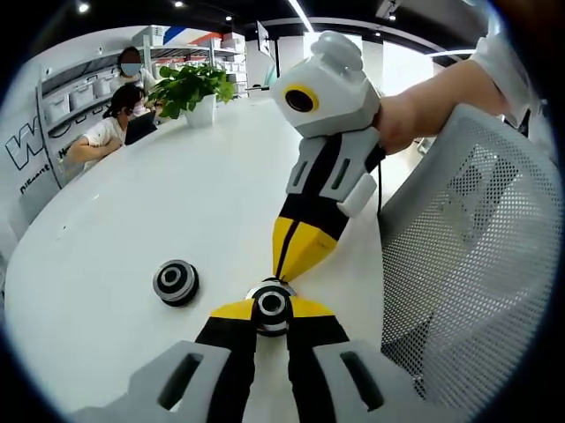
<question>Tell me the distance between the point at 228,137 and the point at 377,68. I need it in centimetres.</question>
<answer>Roughly 537.7 cm.</answer>
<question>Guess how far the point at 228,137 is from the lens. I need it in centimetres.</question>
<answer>Looks like 48.3 cm.</answer>
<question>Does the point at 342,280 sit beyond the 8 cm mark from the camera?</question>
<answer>yes</answer>
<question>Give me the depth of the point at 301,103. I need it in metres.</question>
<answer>The camera is 0.115 m from the point at 301,103.</answer>
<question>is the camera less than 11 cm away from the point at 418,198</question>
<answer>no</answer>
